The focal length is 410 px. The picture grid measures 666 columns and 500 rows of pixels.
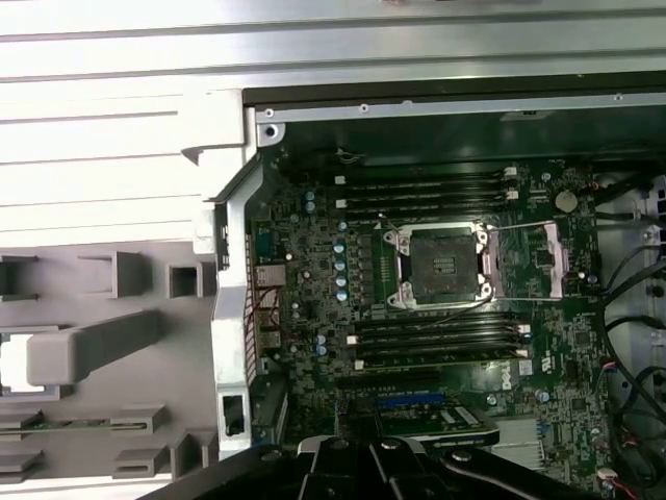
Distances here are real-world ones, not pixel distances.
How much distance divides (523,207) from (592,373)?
161mm

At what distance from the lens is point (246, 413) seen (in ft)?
0.691

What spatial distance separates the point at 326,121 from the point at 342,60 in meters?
0.204

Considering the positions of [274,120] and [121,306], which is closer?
[274,120]

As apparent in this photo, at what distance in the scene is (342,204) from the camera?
1.136 ft

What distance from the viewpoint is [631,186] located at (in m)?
0.378

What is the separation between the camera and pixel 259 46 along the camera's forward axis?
38.8cm

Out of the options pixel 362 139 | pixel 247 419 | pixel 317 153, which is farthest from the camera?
pixel 317 153

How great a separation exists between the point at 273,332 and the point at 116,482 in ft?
0.667

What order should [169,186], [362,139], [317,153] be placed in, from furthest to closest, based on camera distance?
[169,186] > [317,153] > [362,139]

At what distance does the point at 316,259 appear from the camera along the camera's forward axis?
14.27 inches

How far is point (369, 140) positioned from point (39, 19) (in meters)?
0.348

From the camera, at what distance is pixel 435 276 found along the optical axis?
14.25 inches

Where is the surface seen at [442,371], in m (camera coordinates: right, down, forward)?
(0.099, 0.103, 0.363)

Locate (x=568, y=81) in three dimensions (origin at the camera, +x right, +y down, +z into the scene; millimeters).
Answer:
(127, -92, 218)

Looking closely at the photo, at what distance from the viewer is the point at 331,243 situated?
14.27 inches

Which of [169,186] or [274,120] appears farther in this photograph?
[169,186]

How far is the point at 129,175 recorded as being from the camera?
1.251 ft

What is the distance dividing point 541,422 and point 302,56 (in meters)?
0.397

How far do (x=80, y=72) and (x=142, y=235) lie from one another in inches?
6.52

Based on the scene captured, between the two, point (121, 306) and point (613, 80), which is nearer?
point (613, 80)

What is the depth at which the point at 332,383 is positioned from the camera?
0.360 m

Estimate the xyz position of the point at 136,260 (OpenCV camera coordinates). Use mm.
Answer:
(-172, 6, 365)
